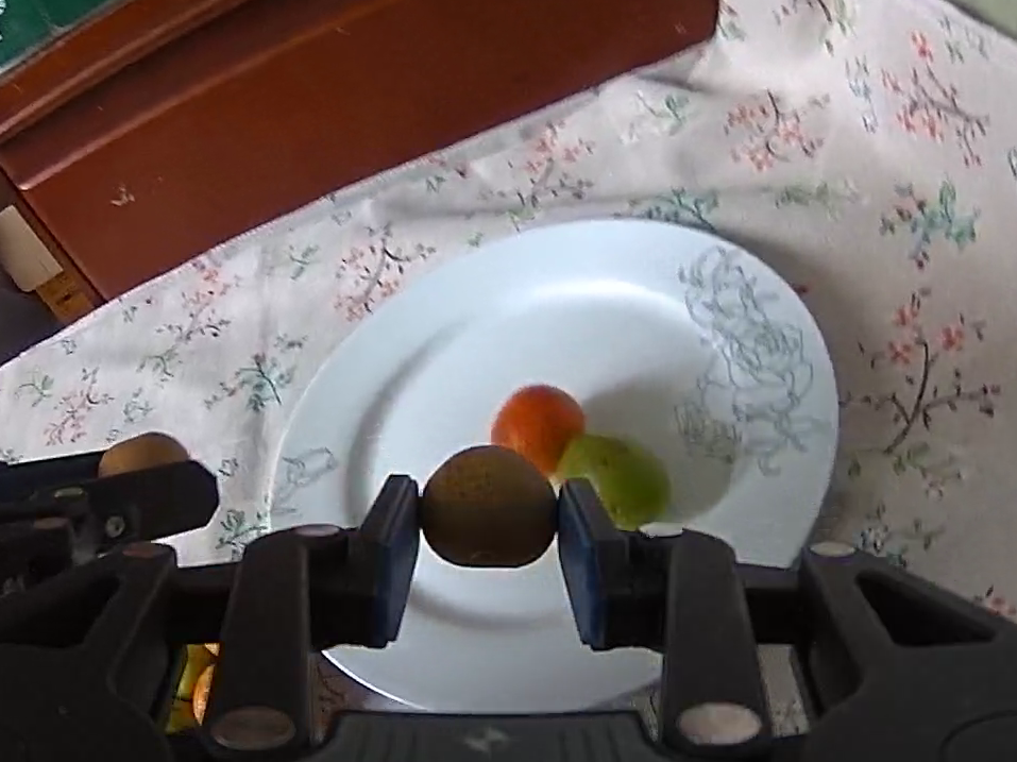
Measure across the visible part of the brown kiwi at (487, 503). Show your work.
Physical size ≈ 2.3 cm
Edge pixels: (487, 445), (487, 566)
Size in pixels = 566 − 445 = 121 px
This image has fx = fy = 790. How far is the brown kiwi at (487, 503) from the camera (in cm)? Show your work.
Depth = focal length × physical size ÷ size in pixels = 790 × 2.3 ÷ 121 = 15.0 cm
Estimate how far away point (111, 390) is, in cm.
41.3
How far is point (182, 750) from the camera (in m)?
0.054
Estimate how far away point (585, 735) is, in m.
0.056
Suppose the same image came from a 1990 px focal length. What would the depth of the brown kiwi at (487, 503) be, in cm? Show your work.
Depth = focal length × physical size ÷ size in pixels = 1990 × 2.3 ÷ 121 = 37.8 cm
